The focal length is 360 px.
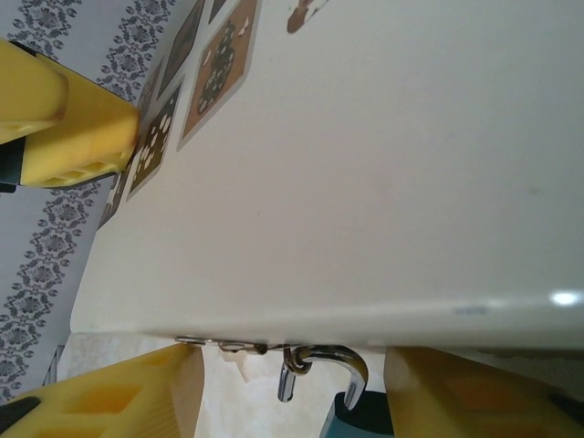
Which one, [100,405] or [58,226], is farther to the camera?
[58,226]

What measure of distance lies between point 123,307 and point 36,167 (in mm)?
100

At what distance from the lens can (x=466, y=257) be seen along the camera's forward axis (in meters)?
0.03

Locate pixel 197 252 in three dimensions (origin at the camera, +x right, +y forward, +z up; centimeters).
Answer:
(-1.6, 6.1, -0.5)

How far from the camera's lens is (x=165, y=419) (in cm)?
6.7

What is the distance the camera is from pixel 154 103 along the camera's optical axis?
149 millimetres

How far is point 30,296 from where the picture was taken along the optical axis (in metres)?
0.64

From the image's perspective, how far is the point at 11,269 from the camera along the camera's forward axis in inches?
24.30

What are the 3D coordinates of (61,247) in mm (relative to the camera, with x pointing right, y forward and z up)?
(-423, 653, -46)

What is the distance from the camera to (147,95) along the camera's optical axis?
179 mm

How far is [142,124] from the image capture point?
0.504ft

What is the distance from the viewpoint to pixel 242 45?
7.9 centimetres

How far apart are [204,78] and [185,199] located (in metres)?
0.04

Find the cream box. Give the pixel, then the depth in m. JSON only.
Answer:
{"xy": [365, 182], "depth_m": 0.034}

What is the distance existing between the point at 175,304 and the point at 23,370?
2.597 ft

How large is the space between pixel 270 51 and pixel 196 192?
3.0 centimetres

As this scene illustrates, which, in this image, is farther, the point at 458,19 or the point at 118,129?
the point at 118,129

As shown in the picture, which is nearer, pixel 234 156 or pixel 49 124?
pixel 234 156
